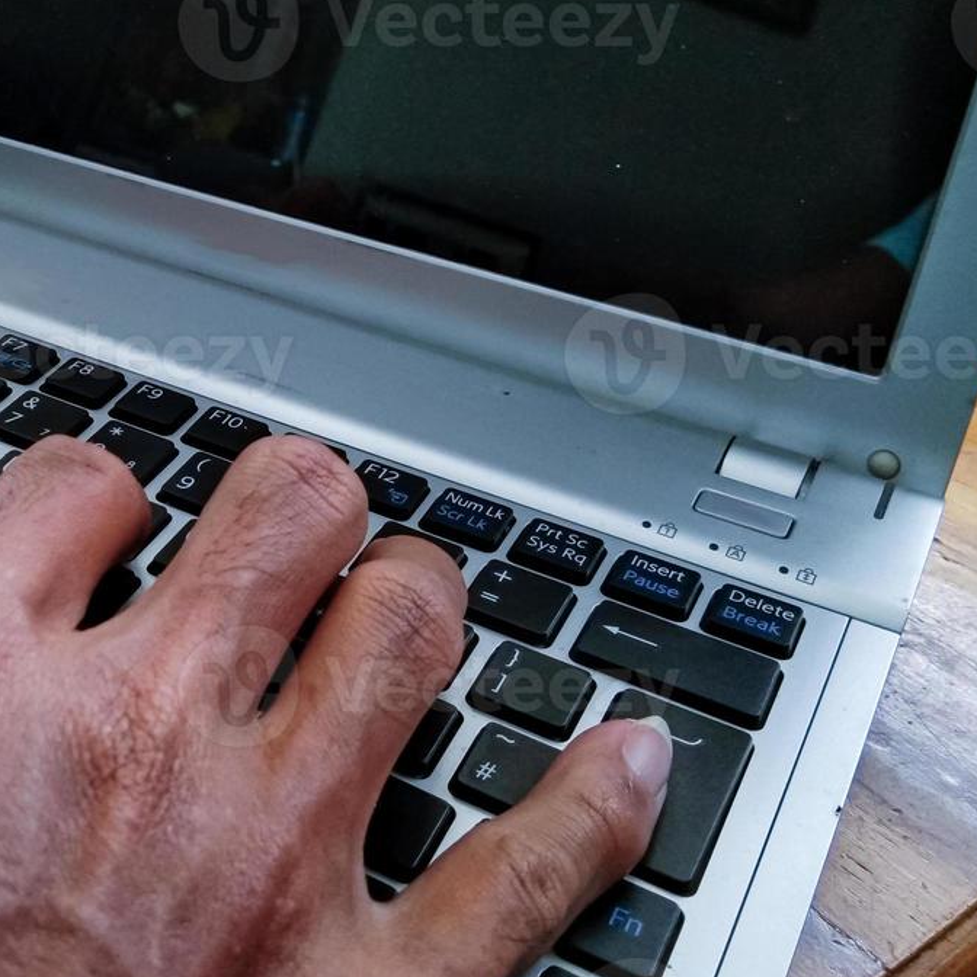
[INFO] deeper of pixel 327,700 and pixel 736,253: Pixel 736,253
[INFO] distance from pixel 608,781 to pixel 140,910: 0.066 m
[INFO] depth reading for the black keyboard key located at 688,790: 0.312 m
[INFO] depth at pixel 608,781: 0.302 m
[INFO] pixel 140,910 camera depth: 0.284 m
